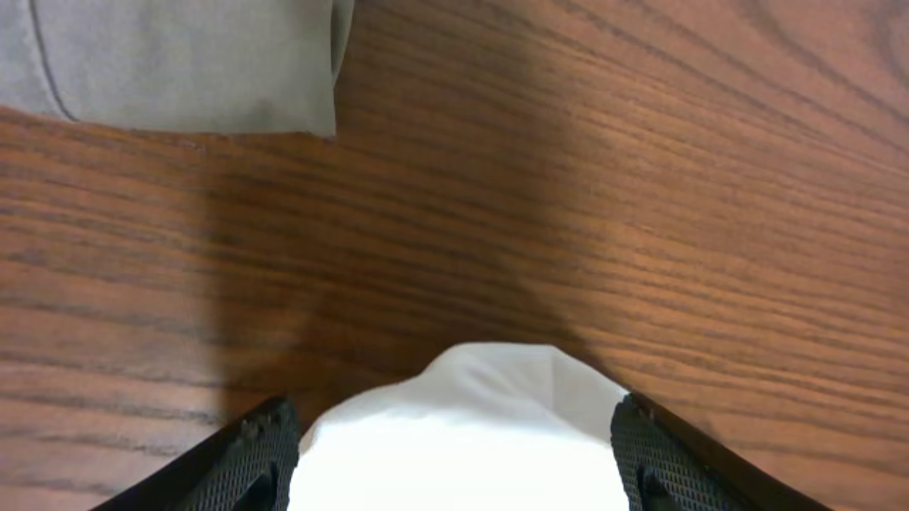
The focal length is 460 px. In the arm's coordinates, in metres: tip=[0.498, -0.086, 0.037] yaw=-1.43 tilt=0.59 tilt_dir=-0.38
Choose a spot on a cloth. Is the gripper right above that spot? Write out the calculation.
Cloth: at (477, 437)
Spot straight below the gripper: (409, 378)
Error right in the image ≈ 0.020 m
Error up in the image ≈ -0.018 m
Image right, in the arm's axes = (cos(yaw), sin(yaw)) = (cos(-1.43), sin(-1.43)) = (0.140, -0.990)
Image up, in the arm's axes = (-sin(yaw), cos(yaw)) = (0.990, 0.140)
Move = error right · image right + error up · image up = 0.020 · (0.140, -0.990) + (-0.018) · (0.990, 0.140) = (-0.015, -0.022) m
Target = tip + move = (0.498, -0.086) + (-0.015, -0.022) = (0.483, -0.108) m
Length of the move = √((-0.015)² + (-0.022)²) = 0.027 m
Lined up (within 0.02 m)? 0.027 ≥ 0.02, so no
